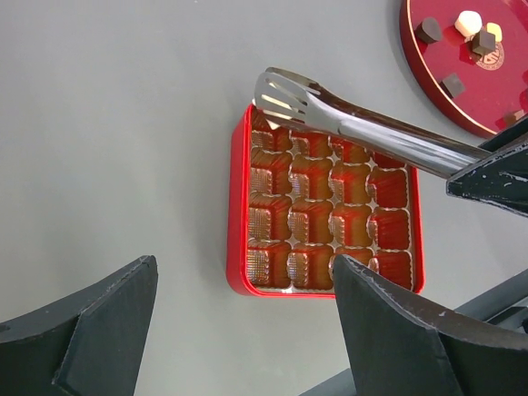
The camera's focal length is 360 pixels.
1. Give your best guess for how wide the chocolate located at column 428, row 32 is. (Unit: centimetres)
3.4 centimeters
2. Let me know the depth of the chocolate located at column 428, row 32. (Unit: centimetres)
45.7 centimeters
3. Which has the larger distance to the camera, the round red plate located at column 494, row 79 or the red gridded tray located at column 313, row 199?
the round red plate
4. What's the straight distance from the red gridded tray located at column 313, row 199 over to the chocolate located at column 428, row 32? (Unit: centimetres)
29.2 centimeters
